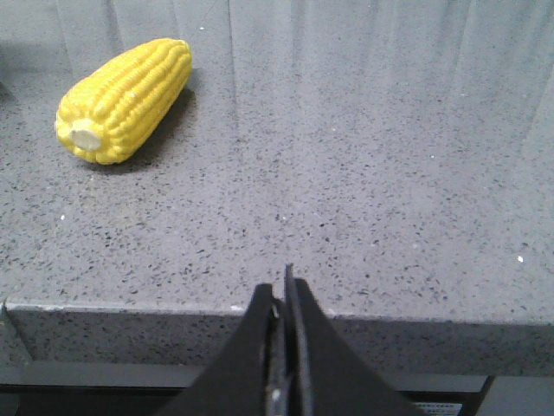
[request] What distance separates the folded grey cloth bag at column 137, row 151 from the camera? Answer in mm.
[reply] I can't spot any folded grey cloth bag.
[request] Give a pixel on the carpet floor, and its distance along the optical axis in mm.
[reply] The camera can't see the carpet floor from here.
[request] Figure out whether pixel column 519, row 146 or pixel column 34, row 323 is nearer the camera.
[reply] pixel column 34, row 323
